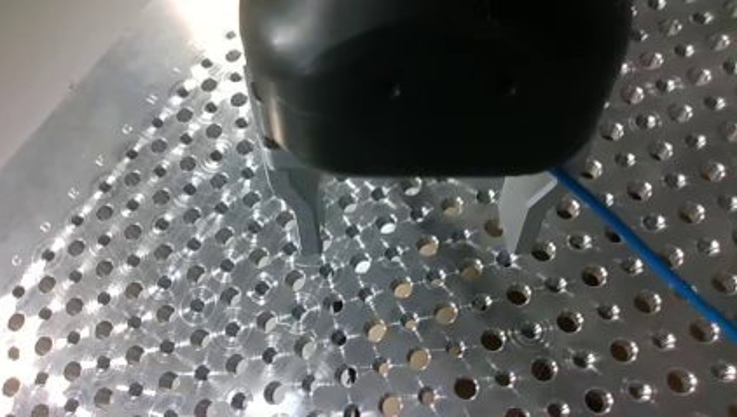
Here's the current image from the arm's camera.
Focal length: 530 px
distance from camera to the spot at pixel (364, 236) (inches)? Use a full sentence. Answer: The z-distance from the camera to the spot at pixel (364, 236) is 8.8 in.
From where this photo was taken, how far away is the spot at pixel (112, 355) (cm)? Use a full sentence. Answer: The spot at pixel (112, 355) is at a depth of 22.3 cm.
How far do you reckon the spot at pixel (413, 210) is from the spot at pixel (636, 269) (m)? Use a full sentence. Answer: distance from the spot at pixel (413, 210) to the spot at pixel (636, 269) is roughly 0.089 m
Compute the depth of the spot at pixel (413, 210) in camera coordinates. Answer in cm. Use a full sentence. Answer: In camera coordinates, the spot at pixel (413, 210) has a depth of 22.5 cm.
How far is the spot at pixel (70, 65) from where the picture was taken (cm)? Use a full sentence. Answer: Relative to the camera, the spot at pixel (70, 65) sits at a depth of 30.0 cm.
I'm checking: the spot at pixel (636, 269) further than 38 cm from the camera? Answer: no
